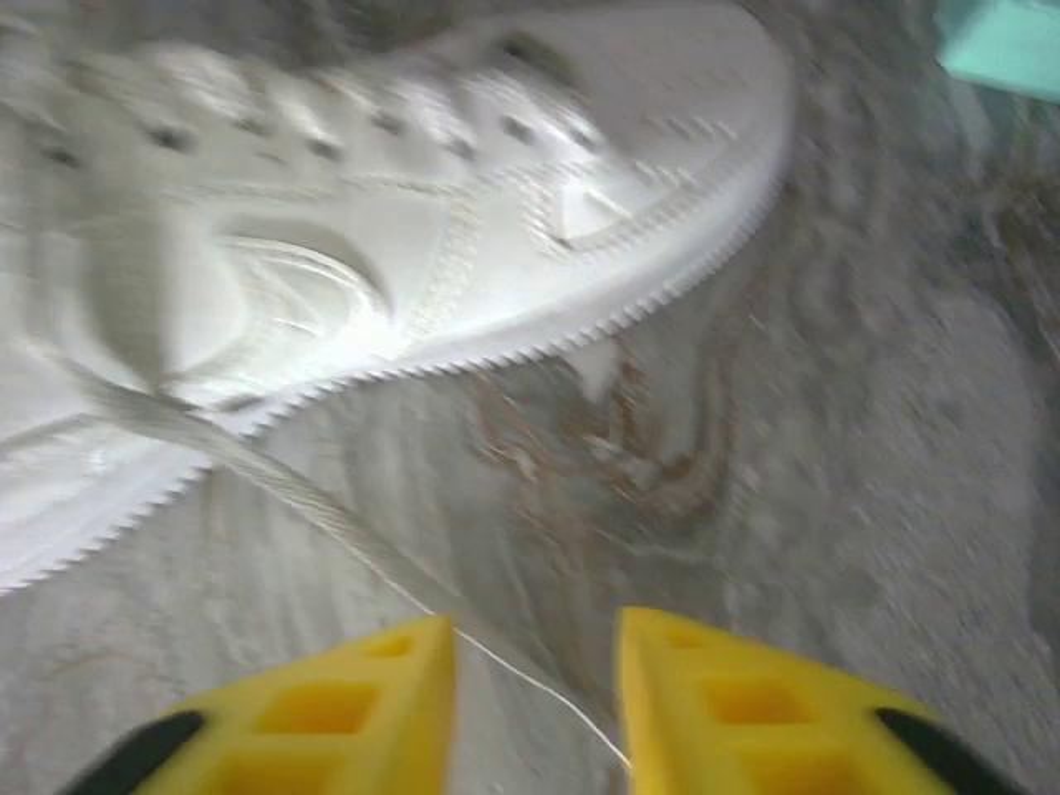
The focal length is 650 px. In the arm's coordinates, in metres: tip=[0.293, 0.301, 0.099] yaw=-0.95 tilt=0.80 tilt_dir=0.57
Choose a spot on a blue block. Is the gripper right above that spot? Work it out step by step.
Blue block: pixel (999, 42)
Spot straight below the gripper: (522, 641)
Gap right in the picture: about 0.162 m
Gap up in the picture: about 0.187 m
Picture right, in the arm's axes = (cos(yaw), sin(yaw)) = (cos(-0.95), sin(-0.95)) = (0.582, -0.813)
Picture up, in the arm's axes = (-sin(yaw), cos(yaw)) = (0.813, 0.582)
Move = gap right * picture right + gap up * picture up = 0.162 * (0.582, -0.813) + 0.187 * (0.813, 0.582) = (0.246, -0.023) m
Target = tip + move = (0.293, 0.301) + (0.246, -0.023) = (0.539, 0.278) m
Length of the move = sqrt(0.246^2 + (-0.023)^2) = 0.247 m
Lined up (within 0.02 m)? 0.247 >= 0.02, so no
